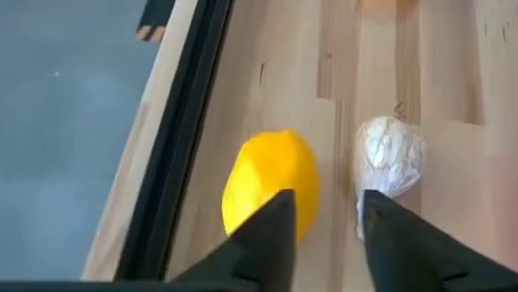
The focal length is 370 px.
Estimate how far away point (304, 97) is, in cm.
24.7
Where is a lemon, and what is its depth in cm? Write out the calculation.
Pixel: (269, 183)
Endpoints: (227, 179), (318, 188)
Apparent size = sqrt((318 - 227)^2 + (188 - 179)^2) = 91 px
Physical size: about 4.8 cm
Depth = focal length * physical size / apparent size = 370 * 4.8 / 91 = 19.5 cm
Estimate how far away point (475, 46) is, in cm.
26.8
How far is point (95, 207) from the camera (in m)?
1.07
